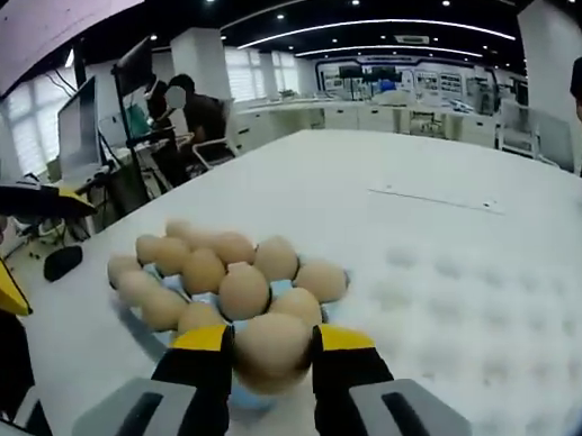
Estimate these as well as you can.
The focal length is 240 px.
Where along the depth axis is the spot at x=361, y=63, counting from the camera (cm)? 536.8 centimetres
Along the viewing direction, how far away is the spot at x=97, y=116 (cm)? 38.1 centimetres
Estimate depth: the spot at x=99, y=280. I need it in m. 0.261 metres
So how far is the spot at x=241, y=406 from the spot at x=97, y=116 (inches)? 24.3 inches
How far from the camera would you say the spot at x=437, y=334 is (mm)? 137 millimetres
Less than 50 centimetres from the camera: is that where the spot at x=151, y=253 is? yes
